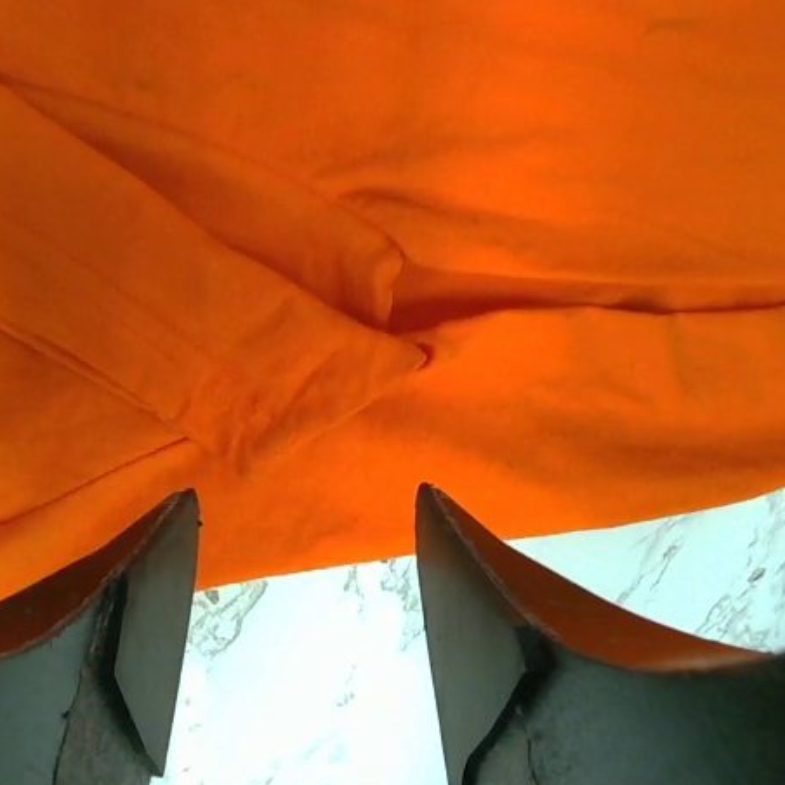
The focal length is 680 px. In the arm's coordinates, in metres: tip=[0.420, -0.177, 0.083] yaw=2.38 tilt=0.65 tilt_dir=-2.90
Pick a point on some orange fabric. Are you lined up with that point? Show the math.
Orange fabric: at (296, 259)
Spot straight below the gripper: (231, 423)
Offset right in the picture ≈ 0.022 m
Offset up in the picture ≈ 0.045 m
Picture right, in the arm's axes = (cos(yaw), sin(yaw)) = (cos(2.38), sin(2.38)) = (-0.724, 0.690)
Picture up, in the arm's axes = (-sin(yaw), cos(yaw)) = (-0.690, -0.724)
Move = offset right × picture right + offset up × picture up = 0.022 × (-0.724, 0.690) + 0.045 × (-0.690, -0.724) = (-0.047, -0.017) m
Target = tip + move = (0.420, -0.177) + (-0.047, -0.017) = (0.373, -0.194) m
Length of the move = √((-0.047)² + (-0.017)²) = 0.050 m
Lined up (within 0.02 m)? 0.050 ≥ 0.02, so no
